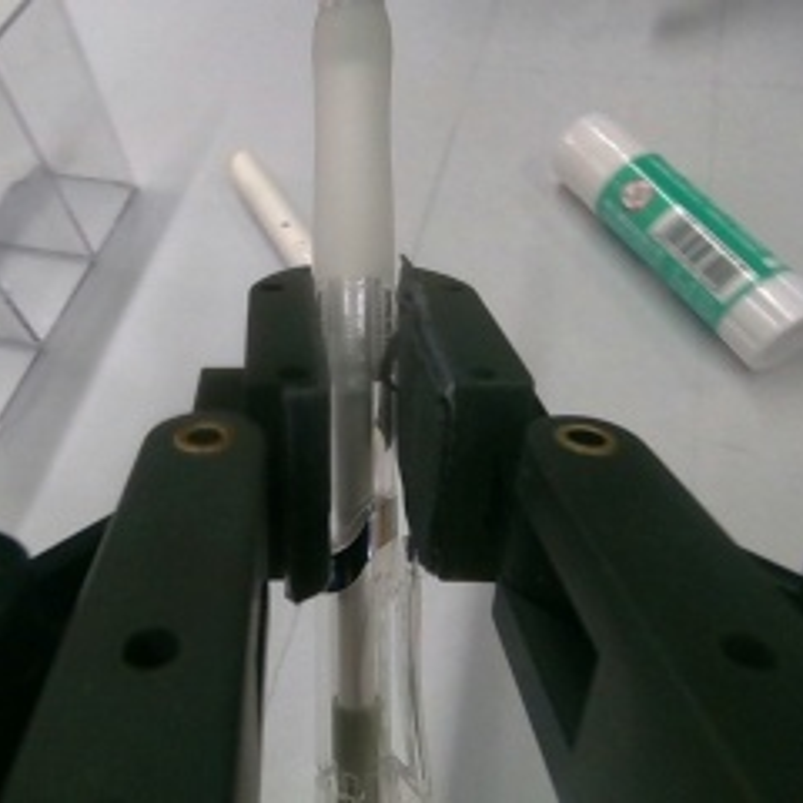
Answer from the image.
### Give the depth of the green-and-white glue stick relative to the camera. Reply in plain English.
19.1 cm, roughly.

### I'm curious how long the green-and-white glue stick is. Reply in plain English.
I'd say 9.7 cm.

